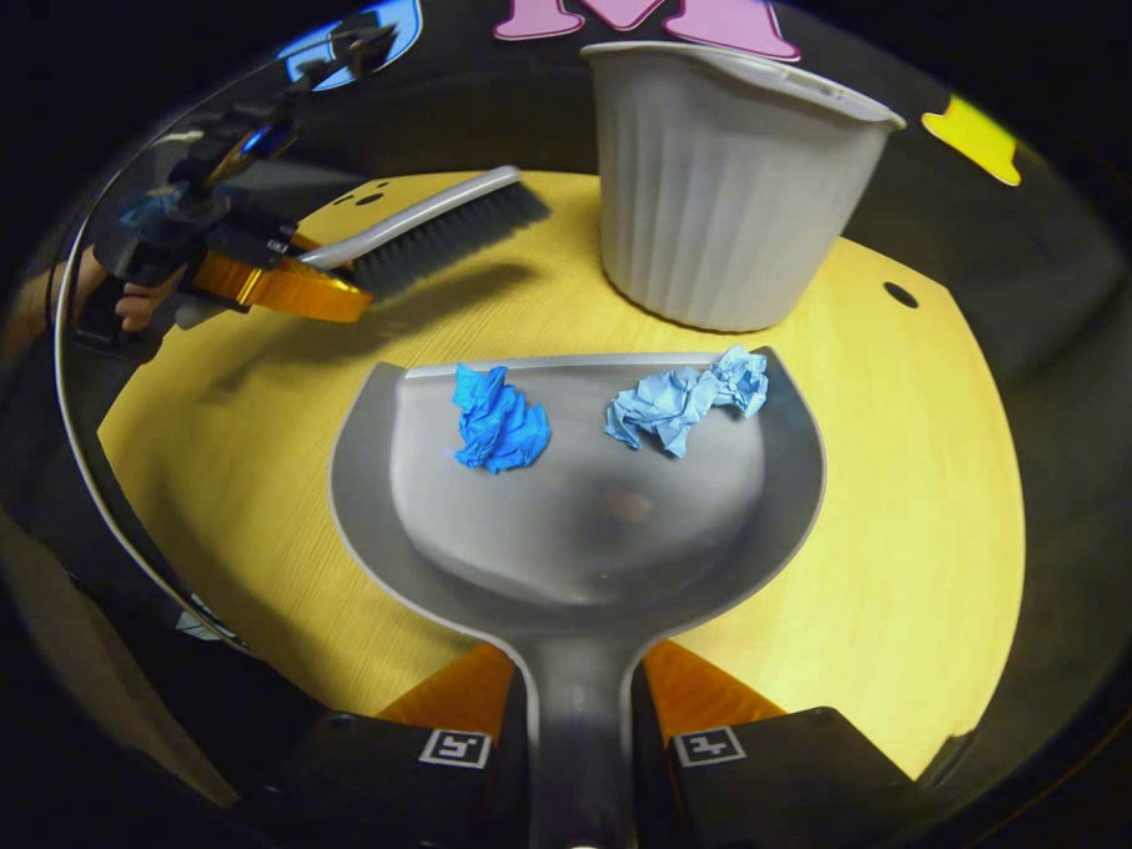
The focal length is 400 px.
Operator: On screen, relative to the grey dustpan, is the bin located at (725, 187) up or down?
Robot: up
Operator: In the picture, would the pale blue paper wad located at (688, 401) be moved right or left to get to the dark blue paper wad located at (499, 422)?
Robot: left
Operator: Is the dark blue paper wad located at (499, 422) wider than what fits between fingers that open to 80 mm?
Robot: no
